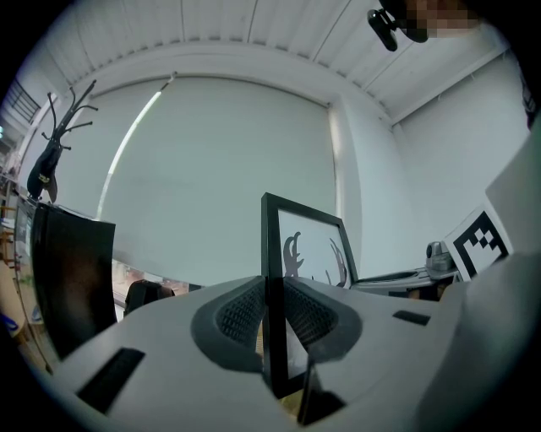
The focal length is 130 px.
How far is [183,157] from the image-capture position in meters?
0.68

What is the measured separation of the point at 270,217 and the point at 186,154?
0.87m

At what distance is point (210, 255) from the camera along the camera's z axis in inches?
24.77

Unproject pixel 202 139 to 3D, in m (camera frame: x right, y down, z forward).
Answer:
(-0.474, -0.505, 0.730)

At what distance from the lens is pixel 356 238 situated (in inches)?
29.18

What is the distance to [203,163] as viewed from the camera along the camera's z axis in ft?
2.32

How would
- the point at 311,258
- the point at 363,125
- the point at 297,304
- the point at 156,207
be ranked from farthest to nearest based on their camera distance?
the point at 363,125
the point at 156,207
the point at 311,258
the point at 297,304

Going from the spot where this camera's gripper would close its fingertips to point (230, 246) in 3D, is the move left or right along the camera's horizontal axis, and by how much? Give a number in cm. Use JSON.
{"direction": "left", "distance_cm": 23.8}

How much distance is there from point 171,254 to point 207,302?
0.74 meters

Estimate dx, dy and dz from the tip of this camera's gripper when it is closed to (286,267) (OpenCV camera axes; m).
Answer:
(0.007, 0.001, 0.012)

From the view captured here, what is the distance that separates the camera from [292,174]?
85.7 centimetres

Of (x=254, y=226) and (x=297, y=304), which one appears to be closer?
(x=297, y=304)

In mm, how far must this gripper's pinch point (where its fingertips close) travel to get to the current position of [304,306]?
39

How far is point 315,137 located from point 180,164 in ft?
3.55

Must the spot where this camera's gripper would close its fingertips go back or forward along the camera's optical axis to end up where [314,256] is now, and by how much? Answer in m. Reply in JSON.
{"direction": "forward", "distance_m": 0.030}

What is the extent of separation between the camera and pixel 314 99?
3.631 feet

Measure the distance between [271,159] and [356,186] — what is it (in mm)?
642

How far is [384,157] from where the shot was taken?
768mm

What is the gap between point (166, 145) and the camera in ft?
2.15

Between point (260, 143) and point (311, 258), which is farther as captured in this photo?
point (260, 143)

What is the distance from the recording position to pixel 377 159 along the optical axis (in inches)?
30.67

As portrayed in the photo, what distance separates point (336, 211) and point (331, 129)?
2.932 ft

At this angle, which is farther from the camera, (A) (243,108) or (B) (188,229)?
(A) (243,108)

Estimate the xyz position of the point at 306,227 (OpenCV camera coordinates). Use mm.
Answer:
(41, 17, 151)

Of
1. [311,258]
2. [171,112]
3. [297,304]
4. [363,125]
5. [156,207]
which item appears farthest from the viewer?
[363,125]

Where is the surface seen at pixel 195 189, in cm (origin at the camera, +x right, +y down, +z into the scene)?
(-44.5, -14.1, 66.9)

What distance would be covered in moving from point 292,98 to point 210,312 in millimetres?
1629
